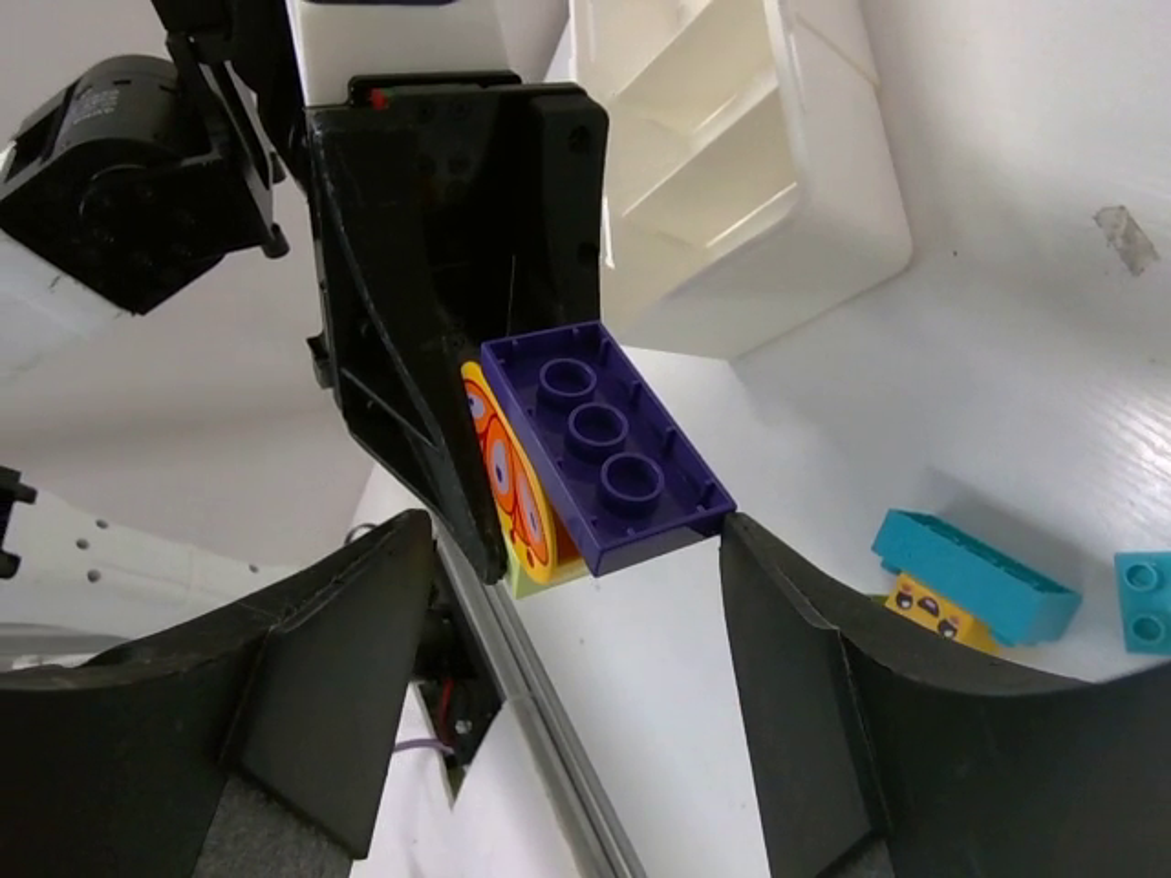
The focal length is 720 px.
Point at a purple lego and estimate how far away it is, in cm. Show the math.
Position in the image: (635, 494)
Edges: (538, 474), (660, 404)
Span in pixels = √((660 - 538)² + (474 - 404)²) = 141 px
Physical span ≈ 3.2 cm
Distance = focal length · physical span / span in pixels = 720 · 3.2 / 141 = 16.3 cm
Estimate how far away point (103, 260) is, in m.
0.25
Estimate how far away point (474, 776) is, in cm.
55.5
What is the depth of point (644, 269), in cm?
39.5
